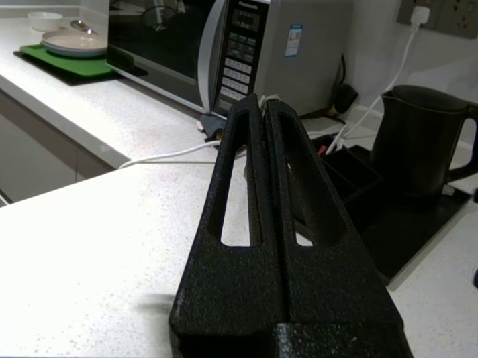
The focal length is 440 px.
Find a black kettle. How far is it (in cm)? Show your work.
Location: (425, 116)
Opposite edges: (421, 195), (441, 92)
Size in the image = √((441 - 421)² + (195 - 92)²) = 105 px
Real size ≈ 17.6 cm
Depth = focal length × real size / size in the image = 440 × 17.6 / 105 = 73.8 cm
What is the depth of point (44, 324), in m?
0.43
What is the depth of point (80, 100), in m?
0.98
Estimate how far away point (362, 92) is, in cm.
107.9
